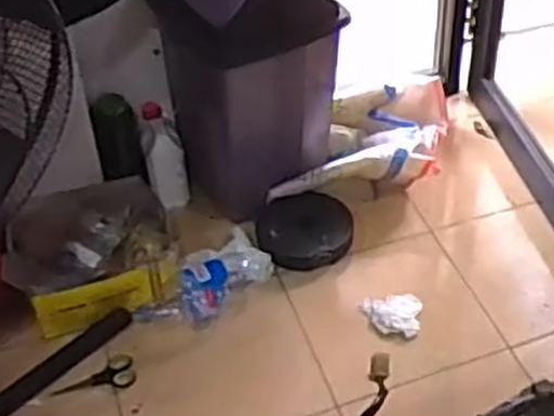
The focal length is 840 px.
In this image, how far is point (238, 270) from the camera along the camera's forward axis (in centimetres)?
150.7

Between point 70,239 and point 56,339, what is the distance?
18.3 cm

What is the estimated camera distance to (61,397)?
4.585 ft

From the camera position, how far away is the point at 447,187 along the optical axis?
7.099 ft

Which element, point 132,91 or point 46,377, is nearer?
point 46,377

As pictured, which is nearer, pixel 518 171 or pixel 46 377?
pixel 46 377

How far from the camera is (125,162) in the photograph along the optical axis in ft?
5.35

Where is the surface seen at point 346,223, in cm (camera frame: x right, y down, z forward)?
(13.7, 2.8, 162.4)

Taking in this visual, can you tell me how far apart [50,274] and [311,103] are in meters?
0.54

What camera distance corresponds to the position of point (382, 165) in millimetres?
1620

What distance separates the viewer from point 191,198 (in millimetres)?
1745

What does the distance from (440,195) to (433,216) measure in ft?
0.20

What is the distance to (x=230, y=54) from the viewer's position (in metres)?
1.38

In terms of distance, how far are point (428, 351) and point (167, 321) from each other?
1.476 feet

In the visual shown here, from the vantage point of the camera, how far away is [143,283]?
1483 mm

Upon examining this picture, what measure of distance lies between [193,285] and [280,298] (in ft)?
0.52

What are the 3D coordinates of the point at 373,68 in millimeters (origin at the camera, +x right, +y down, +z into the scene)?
(240, -345, 2057)

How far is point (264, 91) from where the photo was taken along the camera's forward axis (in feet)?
4.78

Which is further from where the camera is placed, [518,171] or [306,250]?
[518,171]

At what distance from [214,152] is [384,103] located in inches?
17.23

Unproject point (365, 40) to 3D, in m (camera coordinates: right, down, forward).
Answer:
(0.242, -0.454, 2.249)
